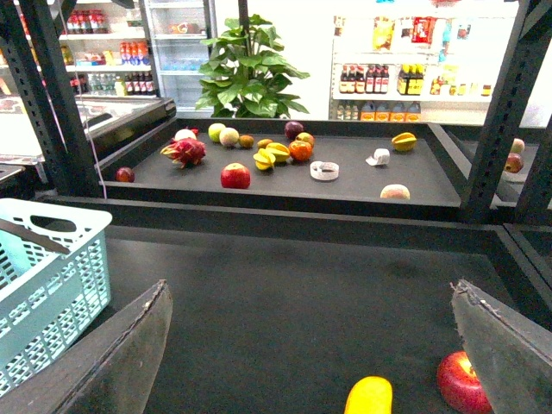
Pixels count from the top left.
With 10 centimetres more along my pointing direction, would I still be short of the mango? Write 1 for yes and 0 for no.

1

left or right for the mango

right

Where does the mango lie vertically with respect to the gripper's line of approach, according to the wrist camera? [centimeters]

down 38.0

